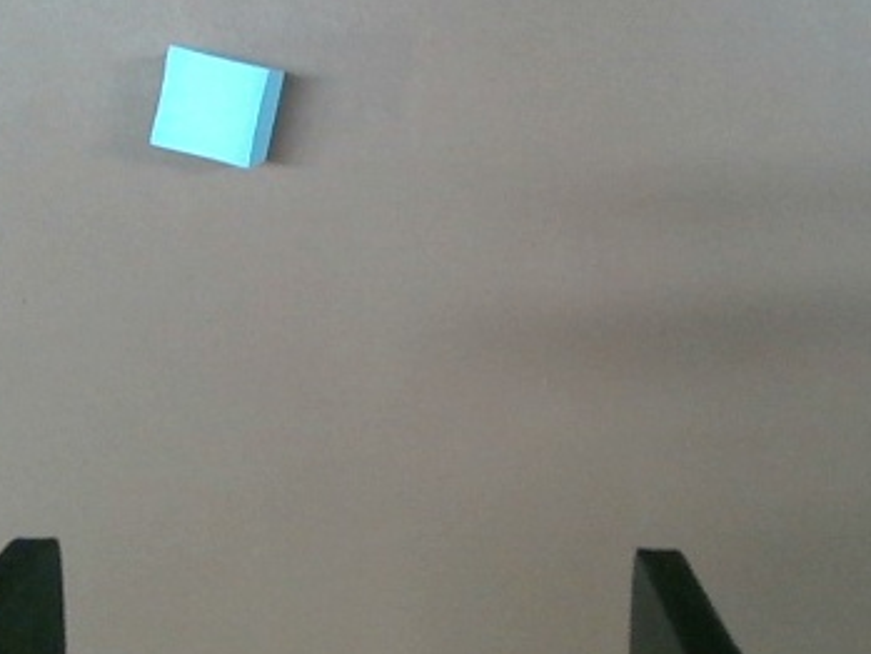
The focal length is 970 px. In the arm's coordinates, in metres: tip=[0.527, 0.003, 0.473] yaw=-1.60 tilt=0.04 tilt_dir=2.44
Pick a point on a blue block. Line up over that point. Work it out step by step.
Blue block: pixel (215, 103)
Going straight down, the gripper lands at: (414, 244)
Error right in the image ~ -0.111 m
Error up in the image ~ 0.093 m
Image right, in the arm's axes = (cos(yaw), sin(yaw)) = (cos(-1.60), sin(-1.60)) = (-0.029, -1.000)
Image up, in the arm's axes = (-sin(yaw), cos(yaw)) = (1.000, -0.029)
Move = error right * image right + error up * image up = -0.111 * (-0.029, -1.000) + 0.093 * (1.000, -0.029) = (0.096, 0.108) m
New position = tip + move = (0.527, 0.003) + (0.096, 0.108) = (0.623, 0.111) m
Distance to move = sqrt(0.096**2 + 0.108**2) = 0.144 m
Lined up already (within 0.02 m)? 0.144 >= 0.02, so no
